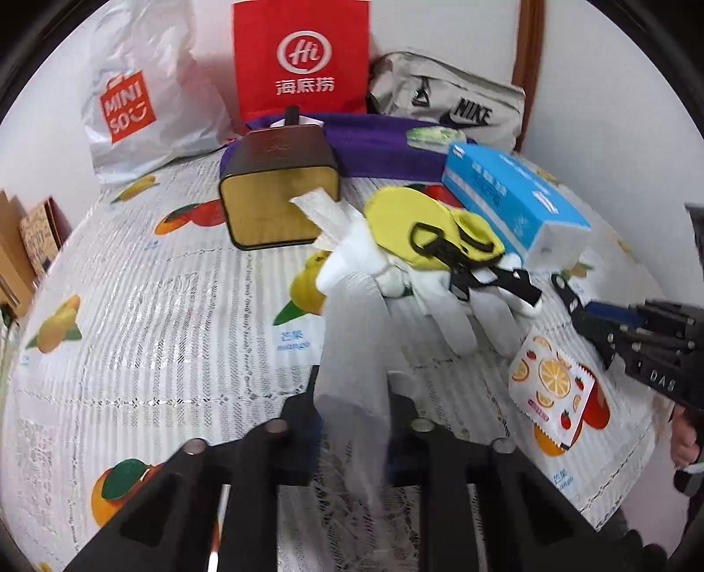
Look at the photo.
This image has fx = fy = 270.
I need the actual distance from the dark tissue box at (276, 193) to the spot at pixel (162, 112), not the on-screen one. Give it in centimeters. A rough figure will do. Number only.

29

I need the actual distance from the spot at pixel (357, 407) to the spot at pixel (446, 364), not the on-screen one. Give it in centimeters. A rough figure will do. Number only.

7

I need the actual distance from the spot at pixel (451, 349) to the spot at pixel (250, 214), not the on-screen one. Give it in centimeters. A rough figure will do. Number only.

15

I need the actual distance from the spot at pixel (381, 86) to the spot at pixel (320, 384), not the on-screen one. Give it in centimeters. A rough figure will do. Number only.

53

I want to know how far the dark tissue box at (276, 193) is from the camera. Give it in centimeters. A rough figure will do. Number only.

16

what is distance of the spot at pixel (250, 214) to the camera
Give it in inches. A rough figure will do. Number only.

7

